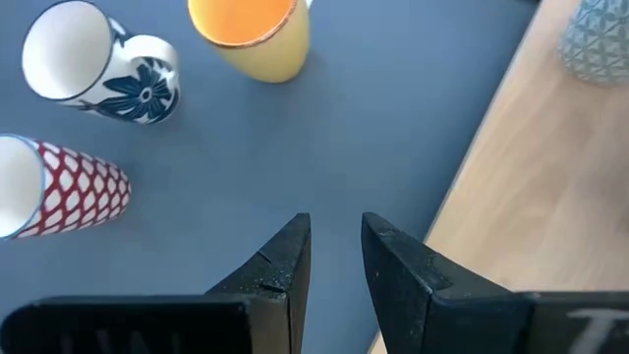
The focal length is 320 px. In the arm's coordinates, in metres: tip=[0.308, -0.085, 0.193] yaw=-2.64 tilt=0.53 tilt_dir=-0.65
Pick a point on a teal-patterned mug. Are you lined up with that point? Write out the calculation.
Teal-patterned mug: at (595, 38)
Going straight down, the gripper lands at: (374, 222)
Gap right in the picture ≈ 0.147 m
Gap up in the picture ≈ 0.119 m
Picture right, in the arm's axes = (cos(yaw), sin(yaw)) = (cos(-2.64), sin(-2.64)) = (-0.877, -0.481)
Picture up, in the arm's axes = (-sin(yaw), cos(yaw)) = (0.481, -0.877)
Move = gap right × picture right + gap up × picture up = 0.147 × (-0.877, -0.481) + 0.119 × (0.481, -0.877) = (-0.072, -0.175) m
Goal = tip + move = (0.308, -0.085) + (-0.072, -0.175) = (0.236, -0.260) m
Length of the move = √((-0.072)² + (-0.175)²) = 0.189 m
Lined up (within 0.02 m)? 0.189 ≥ 0.02, so no
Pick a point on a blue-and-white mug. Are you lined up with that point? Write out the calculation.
Blue-and-white mug: at (85, 69)
Going straight down, the gripper lands at: (374, 222)
Gap right in the picture ≈ -0.235 m
Gap up in the picture ≈ 0.130 m
Picture right, in the arm's axes = (cos(yaw), sin(yaw)) = (cos(-2.64), sin(-2.64)) = (-0.877, -0.481)
Picture up, in the arm's axes = (-sin(yaw), cos(yaw)) = (0.481, -0.877)
Move = gap right × picture right + gap up × picture up = -0.235 × (-0.877, -0.481) + 0.130 × (0.481, -0.877) = (0.269, -0.001) m
Goal = tip + move = (0.308, -0.085) + (0.269, -0.001) = (0.577, -0.086) m
Length of the move = √(0.269² + (-0.001)²) = 0.269 m
Lined up (within 0.02 m)? 0.269 ≥ 0.02, so no
